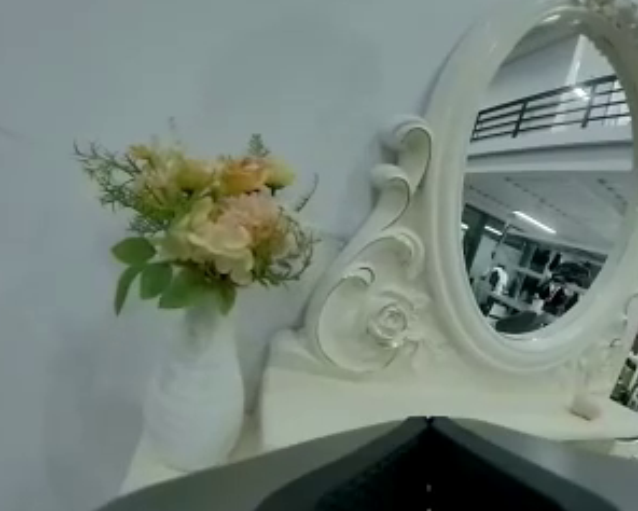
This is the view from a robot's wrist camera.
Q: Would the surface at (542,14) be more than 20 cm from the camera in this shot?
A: Yes.
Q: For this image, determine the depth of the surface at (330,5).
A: 33.7 cm.
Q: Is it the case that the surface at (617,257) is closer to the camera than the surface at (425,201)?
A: No.
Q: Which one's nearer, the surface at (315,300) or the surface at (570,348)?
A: The surface at (315,300).
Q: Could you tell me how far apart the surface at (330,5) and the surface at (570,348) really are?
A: 64.3 cm.
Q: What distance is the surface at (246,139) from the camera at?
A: 35.9 cm.
